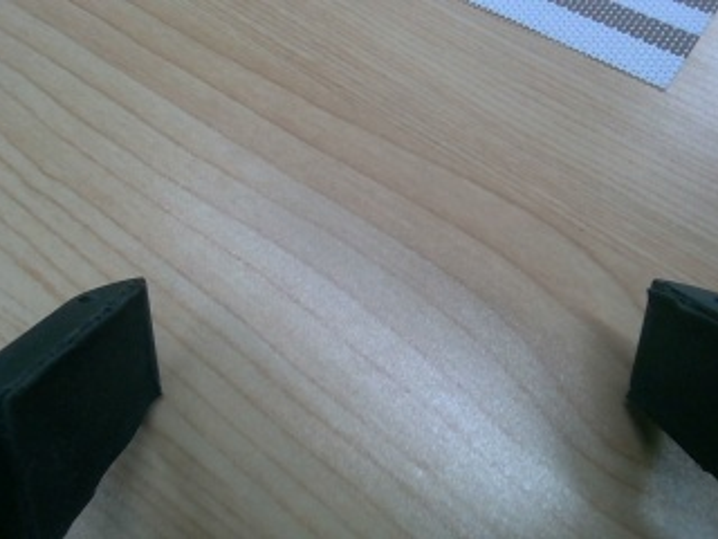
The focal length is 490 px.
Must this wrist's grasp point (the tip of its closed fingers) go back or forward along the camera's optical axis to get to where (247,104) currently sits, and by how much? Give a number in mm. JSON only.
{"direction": "forward", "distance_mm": 19}

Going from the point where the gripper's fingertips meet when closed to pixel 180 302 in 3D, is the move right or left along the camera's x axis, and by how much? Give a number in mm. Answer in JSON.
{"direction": "left", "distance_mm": 46}

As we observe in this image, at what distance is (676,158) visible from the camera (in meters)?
0.124

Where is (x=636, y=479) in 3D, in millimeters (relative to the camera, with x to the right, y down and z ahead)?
(52, 40, 93)

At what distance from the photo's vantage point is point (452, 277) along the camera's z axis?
110 mm

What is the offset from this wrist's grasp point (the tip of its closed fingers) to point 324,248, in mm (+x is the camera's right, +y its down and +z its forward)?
(-15, -11, 0)

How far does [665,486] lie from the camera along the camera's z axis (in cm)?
9.2

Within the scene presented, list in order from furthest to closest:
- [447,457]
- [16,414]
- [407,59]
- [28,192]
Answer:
1. [407,59]
2. [28,192]
3. [447,457]
4. [16,414]

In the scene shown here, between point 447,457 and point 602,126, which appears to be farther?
point 602,126

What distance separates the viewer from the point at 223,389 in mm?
99

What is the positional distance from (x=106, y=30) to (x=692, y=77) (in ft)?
0.556

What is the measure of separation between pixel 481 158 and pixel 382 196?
0.091 feet

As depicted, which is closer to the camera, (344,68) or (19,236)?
(19,236)

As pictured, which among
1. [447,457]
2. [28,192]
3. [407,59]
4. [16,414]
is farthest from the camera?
[407,59]

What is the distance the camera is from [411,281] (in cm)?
10.9

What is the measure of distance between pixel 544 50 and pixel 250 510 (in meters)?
0.140

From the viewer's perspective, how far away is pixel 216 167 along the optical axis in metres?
0.122

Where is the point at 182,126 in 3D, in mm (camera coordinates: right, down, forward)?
(-47, -38, 128)

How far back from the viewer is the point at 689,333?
73mm

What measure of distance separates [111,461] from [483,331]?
0.241 ft

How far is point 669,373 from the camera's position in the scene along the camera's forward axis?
0.254ft

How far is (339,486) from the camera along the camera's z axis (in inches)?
3.61

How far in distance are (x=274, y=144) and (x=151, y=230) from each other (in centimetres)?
3.7

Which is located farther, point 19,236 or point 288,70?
point 288,70

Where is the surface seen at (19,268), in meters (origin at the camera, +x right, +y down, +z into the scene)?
(-0.078, 0.000, 0.110)

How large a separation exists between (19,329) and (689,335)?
12.7cm

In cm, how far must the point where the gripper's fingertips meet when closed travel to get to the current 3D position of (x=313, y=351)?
2.2
